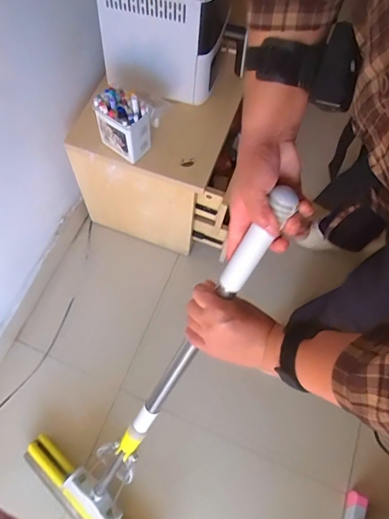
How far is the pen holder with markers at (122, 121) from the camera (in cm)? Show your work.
Edge pixels: (123, 91), (124, 159)
Actual size ≈ 14.6 cm
Size in the image = √((124 − 123)² + (159 − 91)²) = 68 px
Focal length ≈ 410 px
Depth = focal length × actual size / size in the image = 410 × 14.6 / 68 = 88.0 cm
